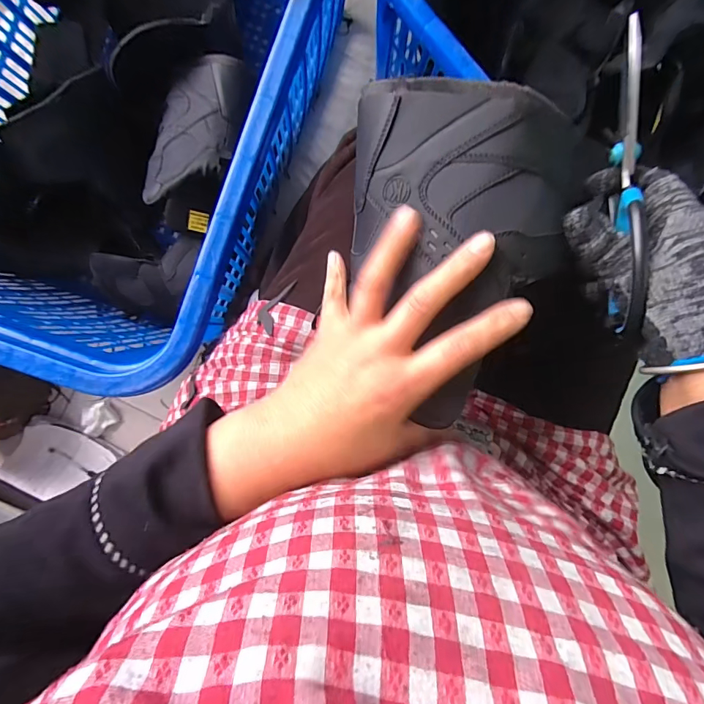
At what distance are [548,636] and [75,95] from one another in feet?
2.610

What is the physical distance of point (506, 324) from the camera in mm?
246

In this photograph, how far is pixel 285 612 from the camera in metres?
0.141

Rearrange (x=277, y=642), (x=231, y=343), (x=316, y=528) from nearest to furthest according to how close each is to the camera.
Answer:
(x=277, y=642), (x=316, y=528), (x=231, y=343)

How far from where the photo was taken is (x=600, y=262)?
27.3cm

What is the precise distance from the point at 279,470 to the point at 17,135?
664 mm

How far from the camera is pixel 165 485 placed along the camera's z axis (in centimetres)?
22.9

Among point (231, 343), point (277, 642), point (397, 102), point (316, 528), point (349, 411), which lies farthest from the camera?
point (231, 343)

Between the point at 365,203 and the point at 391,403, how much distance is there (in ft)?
0.467

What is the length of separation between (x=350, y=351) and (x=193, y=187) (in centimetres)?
53.6

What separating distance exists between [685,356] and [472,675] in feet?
0.730

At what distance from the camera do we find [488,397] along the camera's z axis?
390mm

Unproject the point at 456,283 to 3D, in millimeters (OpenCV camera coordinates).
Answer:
(60, -40, 245)

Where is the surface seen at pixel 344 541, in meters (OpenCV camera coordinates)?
(-0.003, 0.077, 0.172)

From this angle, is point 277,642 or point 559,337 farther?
point 559,337

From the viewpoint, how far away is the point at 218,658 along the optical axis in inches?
5.10

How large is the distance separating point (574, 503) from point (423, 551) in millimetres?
265

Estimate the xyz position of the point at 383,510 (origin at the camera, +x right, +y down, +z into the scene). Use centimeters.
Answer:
(1.4, 7.1, 19.1)

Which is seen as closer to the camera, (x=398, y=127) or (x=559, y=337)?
(x=398, y=127)

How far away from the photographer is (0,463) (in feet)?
2.668

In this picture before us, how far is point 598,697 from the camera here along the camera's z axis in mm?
140

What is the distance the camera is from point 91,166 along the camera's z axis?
64.2cm

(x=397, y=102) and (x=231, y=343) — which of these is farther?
(x=231, y=343)
